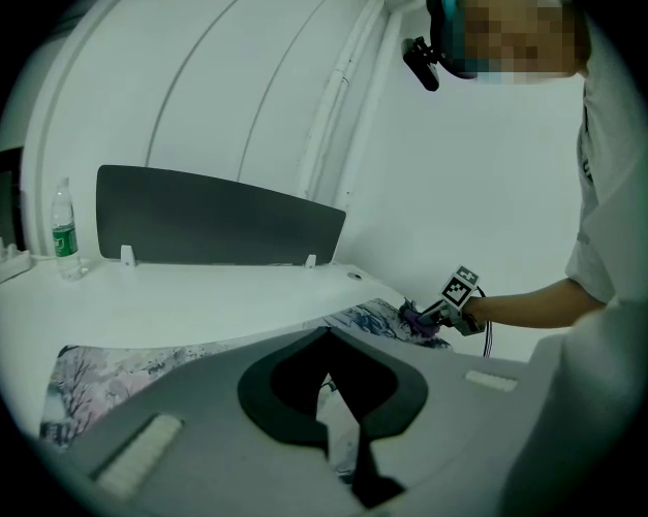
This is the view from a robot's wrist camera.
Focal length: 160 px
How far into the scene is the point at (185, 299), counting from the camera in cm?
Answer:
26.4
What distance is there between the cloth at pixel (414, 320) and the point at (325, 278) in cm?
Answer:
33.8
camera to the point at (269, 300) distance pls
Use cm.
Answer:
36.5
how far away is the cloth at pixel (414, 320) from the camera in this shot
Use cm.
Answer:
40.6
